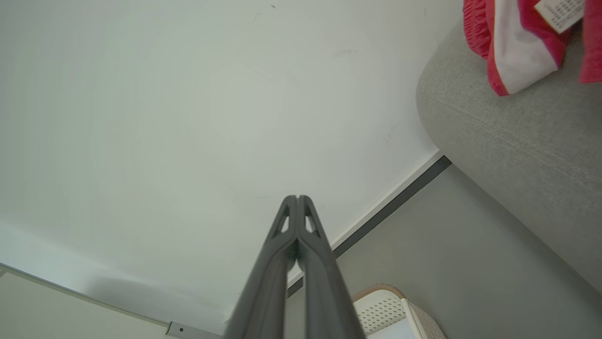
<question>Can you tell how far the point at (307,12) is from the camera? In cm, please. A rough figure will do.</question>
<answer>45 centimeters.</answer>
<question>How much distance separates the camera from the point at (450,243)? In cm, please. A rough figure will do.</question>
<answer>54 centimeters.</answer>
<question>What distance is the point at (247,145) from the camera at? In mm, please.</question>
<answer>597 millimeters.</answer>
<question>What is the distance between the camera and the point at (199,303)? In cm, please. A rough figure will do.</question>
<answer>100 centimeters.</answer>
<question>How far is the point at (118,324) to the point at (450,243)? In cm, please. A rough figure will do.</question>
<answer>103 centimeters.</answer>
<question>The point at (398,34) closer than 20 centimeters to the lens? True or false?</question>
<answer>False.</answer>
